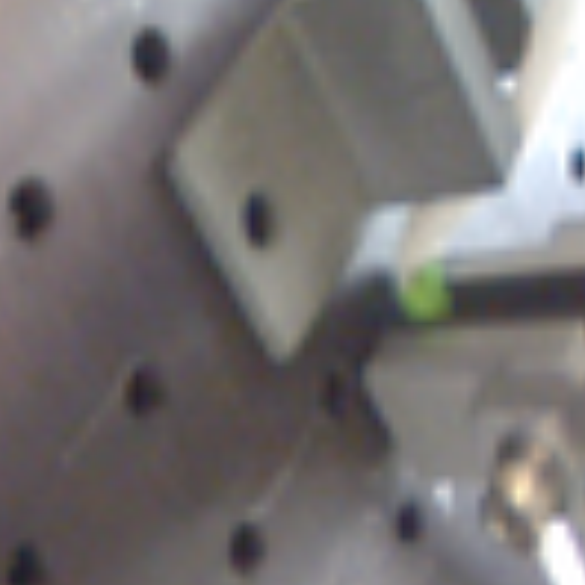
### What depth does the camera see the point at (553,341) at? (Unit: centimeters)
11 cm

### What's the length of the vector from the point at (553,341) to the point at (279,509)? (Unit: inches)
2 in

